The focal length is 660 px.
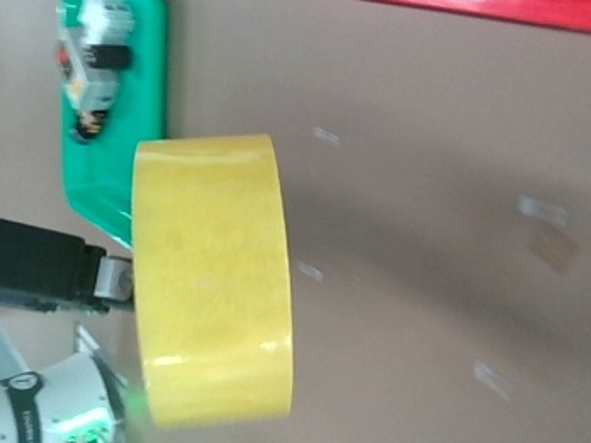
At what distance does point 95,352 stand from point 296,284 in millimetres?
575

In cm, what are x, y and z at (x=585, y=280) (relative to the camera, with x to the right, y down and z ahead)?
(18.1, 3.7, 41.0)

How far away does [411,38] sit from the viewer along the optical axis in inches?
19.41

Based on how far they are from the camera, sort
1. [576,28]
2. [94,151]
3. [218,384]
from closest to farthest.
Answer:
[218,384] → [576,28] → [94,151]

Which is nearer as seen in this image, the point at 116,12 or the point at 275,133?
the point at 275,133

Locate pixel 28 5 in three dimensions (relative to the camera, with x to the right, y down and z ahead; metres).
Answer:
(-0.453, -0.364, 1.114)

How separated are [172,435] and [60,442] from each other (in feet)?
0.750

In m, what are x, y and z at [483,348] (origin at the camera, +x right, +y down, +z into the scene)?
(0.136, 0.093, 0.476)

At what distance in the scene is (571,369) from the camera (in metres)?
0.424

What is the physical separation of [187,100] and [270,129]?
0.515ft

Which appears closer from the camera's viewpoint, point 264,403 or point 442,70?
point 264,403

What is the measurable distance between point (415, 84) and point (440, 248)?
12.5 centimetres

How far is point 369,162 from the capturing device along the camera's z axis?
1.776 ft

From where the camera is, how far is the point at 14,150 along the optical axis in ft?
4.210

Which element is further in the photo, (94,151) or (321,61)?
(94,151)

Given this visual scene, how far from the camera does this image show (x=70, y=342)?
1.174m

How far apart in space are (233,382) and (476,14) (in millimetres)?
304

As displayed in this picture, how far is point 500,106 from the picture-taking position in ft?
1.452

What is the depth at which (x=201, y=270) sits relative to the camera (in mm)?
278

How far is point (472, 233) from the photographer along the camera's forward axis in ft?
1.547

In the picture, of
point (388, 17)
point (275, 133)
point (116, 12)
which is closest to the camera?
point (388, 17)

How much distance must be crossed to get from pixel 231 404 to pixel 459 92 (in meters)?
0.285

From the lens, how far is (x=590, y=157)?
1.309 feet
